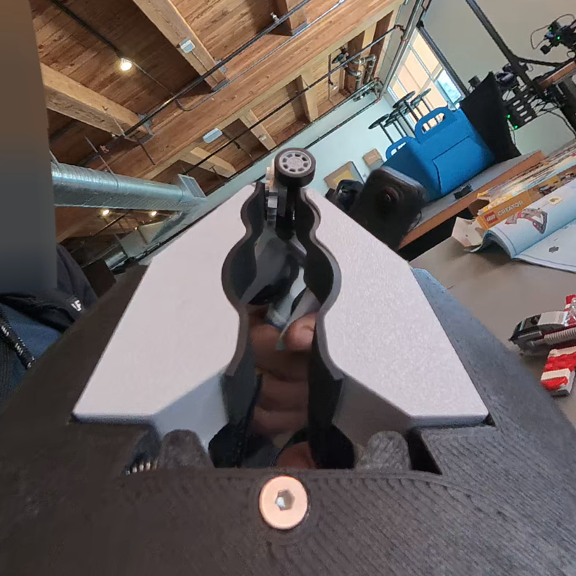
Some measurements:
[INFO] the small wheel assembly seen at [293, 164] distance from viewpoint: 0.133 m
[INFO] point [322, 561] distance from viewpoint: 0.051 m
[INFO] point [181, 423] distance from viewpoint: 0.069 m
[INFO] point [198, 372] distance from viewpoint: 0.073 m
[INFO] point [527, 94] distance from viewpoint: 2.501 m
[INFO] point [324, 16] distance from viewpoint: 4.464 m
